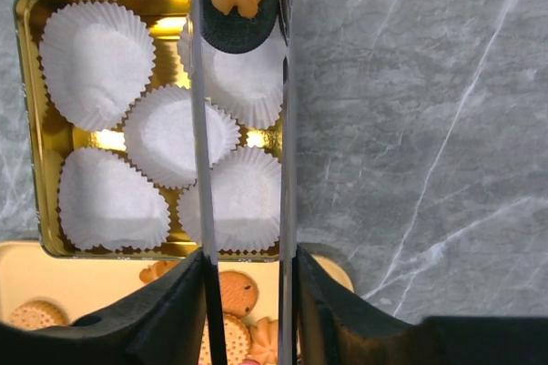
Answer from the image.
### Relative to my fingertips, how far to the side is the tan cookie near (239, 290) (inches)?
Roughly 0.5 in to the left for the tan cookie near (239, 290).

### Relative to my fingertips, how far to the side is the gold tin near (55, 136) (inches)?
Roughly 5.7 in to the left for the gold tin near (55, 136).

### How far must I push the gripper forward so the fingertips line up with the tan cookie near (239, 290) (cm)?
I'd say 5.2 cm.

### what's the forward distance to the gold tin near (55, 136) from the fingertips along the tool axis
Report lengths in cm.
Roughly 12.1 cm ahead of the tips.

